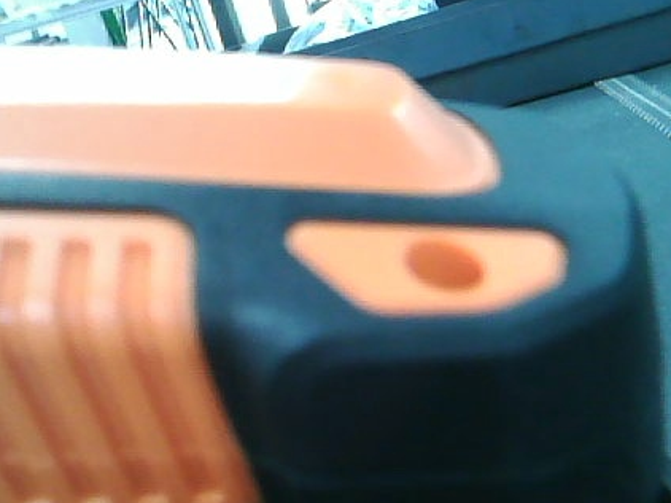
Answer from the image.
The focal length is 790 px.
camera range to the surface at (511,45) (inches): 25.4
more remote of the surface at (543,19) and the surface at (120,101): surface at (543,19)
viewer distance to the surface at (64,53) (inches): 3.2
the surface at (19,124) observed depth (inches): 2.6
